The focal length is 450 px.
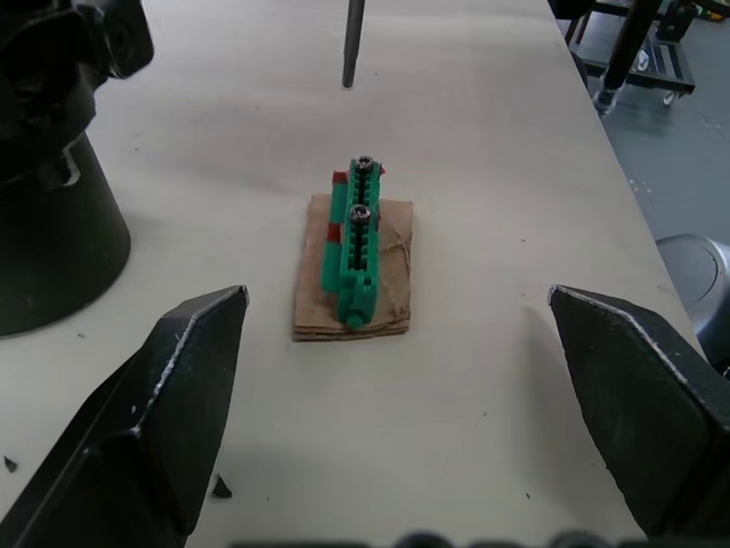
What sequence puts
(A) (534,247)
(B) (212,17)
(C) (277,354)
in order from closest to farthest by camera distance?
(C) (277,354) → (A) (534,247) → (B) (212,17)

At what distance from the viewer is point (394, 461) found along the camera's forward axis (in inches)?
3.41

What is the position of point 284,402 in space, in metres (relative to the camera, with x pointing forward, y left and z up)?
(0.094, 0.017, -0.027)

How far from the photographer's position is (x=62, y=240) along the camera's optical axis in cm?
9.5

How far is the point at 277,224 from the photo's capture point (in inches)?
5.16

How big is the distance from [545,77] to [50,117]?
199 millimetres

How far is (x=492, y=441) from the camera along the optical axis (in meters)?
0.090

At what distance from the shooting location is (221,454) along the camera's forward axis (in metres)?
0.086

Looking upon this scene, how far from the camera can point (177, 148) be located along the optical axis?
6.10 inches

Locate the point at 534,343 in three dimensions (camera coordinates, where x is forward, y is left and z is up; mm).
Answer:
(106, -40, -16)

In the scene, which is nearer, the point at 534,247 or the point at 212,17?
the point at 534,247

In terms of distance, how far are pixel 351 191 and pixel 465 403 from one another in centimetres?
5.9

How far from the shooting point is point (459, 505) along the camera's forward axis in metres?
0.082

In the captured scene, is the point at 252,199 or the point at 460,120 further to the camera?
the point at 460,120

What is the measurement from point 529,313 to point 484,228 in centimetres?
3.2

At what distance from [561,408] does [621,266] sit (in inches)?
2.02

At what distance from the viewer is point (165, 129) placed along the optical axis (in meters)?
0.162

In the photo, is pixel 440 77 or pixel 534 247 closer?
pixel 534 247

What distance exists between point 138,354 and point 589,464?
0.277 feet

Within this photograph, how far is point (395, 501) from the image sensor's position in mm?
82

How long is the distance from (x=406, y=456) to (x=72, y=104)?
90 mm

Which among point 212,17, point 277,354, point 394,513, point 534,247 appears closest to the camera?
point 394,513

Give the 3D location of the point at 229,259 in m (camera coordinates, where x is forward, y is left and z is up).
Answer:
(0.121, 0.036, 0.004)
